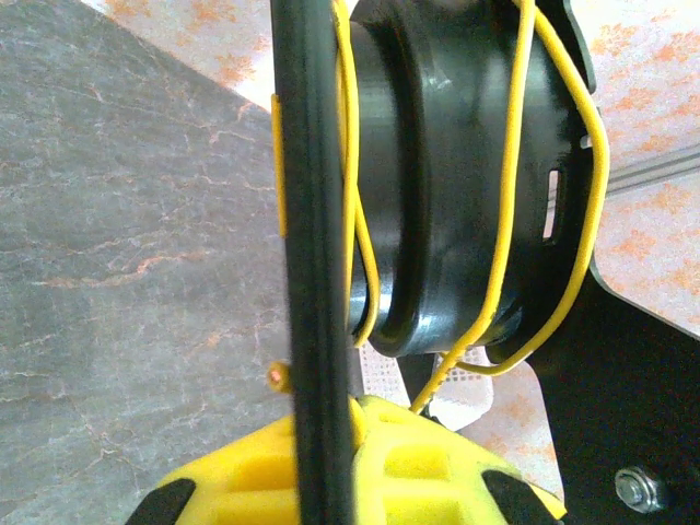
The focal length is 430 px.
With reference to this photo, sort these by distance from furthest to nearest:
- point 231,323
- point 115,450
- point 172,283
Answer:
point 231,323
point 172,283
point 115,450

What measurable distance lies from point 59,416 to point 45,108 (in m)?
0.29

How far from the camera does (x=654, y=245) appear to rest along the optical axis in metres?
0.75

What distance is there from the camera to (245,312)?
0.54 meters

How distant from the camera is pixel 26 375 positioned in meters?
0.37

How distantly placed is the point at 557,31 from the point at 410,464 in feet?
0.33

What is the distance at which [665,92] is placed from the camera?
0.60 m

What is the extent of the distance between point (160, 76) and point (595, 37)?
1.737 ft

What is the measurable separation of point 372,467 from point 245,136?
0.59m

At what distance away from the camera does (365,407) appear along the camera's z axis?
0.08 meters

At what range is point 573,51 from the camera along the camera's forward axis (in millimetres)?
98

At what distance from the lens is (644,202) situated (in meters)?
0.77

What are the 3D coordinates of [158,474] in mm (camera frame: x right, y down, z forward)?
(-186, 210, 425)

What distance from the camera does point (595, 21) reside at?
0.49 m

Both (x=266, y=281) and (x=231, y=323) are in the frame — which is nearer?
(x=231, y=323)

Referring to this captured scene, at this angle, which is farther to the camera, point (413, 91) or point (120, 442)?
point (120, 442)

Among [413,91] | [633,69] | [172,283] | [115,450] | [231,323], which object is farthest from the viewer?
[633,69]

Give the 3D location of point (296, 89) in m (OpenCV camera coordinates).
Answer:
(-0.005, -0.017, 0.042)

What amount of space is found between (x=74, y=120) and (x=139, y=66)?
114 millimetres

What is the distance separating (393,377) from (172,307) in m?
0.38

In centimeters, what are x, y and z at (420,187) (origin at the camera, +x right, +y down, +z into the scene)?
(1.7, -1.7, 9.7)

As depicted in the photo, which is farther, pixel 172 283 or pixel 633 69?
pixel 633 69

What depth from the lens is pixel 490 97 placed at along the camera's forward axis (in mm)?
96
